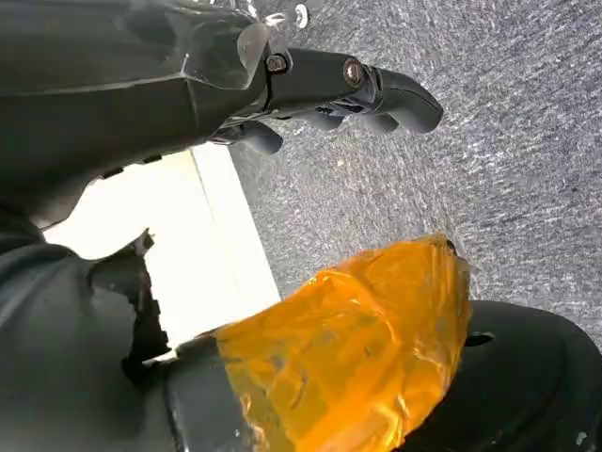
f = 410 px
What is the distance between the spot at 501,259 and the spot at 372,21, measured point to point in cm? Format: JSON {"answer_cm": 36.4}
Which one's further back, the spot at 587,75 or the spot at 477,263? Format: JSON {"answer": "spot at 477,263"}
I want to know how far the spot at 372,21 is from the camera. Use cm. Format: JSON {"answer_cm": 55.1}
Report the depth value at the spot at 539,63. Use cm. Format: JSON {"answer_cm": 40.6}
what is distance of the spot at 473,60 to the camera
Use cm. Format: JSON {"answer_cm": 45.9}
For this image, is the spot at 501,259 less than 40 centimeters away from the camera? Format: JSON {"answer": false}
I'd like the distance from the camera to the spot at 465,244. Use cm. Format: JSON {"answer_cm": 53.7}
